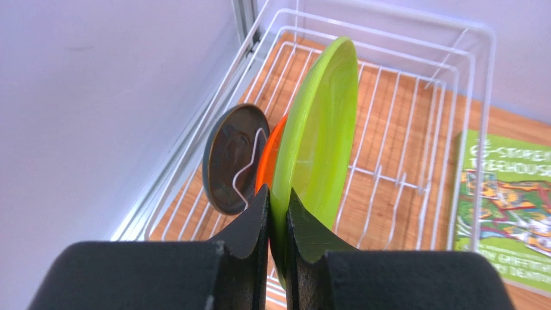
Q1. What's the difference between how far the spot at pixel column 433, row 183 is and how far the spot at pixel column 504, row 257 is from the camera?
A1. 65 millimetres farther.

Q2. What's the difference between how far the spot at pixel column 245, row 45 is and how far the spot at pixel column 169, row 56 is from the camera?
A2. 137 millimetres farther.

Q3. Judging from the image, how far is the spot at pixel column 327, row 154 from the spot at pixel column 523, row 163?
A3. About 342 millimetres apart.

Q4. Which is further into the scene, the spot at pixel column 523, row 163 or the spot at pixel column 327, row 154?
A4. The spot at pixel column 523, row 163 sits farther back.

